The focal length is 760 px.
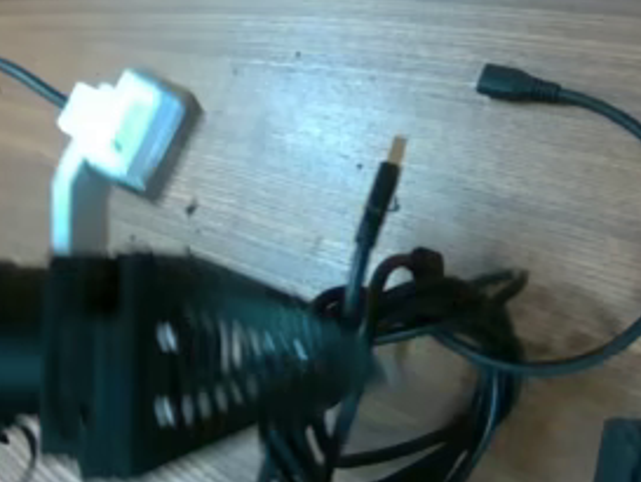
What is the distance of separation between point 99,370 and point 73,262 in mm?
37

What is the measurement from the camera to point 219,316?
230 mm

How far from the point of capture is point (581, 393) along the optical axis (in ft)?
1.086

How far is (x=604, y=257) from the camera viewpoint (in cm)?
33.6

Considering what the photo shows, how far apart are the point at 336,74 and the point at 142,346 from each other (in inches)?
9.95

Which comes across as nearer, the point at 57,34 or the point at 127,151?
the point at 127,151

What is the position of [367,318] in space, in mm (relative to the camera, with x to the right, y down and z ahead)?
(17, 28, 286)

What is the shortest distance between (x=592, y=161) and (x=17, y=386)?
0.256m

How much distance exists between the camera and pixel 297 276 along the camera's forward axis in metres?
0.418

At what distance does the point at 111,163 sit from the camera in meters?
0.261

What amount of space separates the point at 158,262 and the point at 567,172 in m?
0.206

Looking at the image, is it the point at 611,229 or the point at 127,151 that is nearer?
the point at 127,151

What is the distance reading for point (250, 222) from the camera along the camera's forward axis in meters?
0.442

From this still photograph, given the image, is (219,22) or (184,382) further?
(219,22)

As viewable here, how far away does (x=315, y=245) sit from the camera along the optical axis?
41.5 centimetres

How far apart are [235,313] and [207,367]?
0.058 ft

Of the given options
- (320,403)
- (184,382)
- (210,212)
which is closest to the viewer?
(184,382)

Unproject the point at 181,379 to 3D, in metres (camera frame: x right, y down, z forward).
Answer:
(-0.041, 0.040, 0.225)

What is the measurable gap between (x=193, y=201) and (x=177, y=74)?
0.308 ft

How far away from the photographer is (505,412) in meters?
0.338

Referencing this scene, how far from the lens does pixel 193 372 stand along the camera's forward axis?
226mm

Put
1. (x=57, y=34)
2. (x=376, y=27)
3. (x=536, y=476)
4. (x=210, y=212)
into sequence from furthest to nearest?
(x=57, y=34) → (x=210, y=212) → (x=376, y=27) → (x=536, y=476)

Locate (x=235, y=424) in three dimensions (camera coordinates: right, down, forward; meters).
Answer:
(-0.026, 0.054, 0.232)
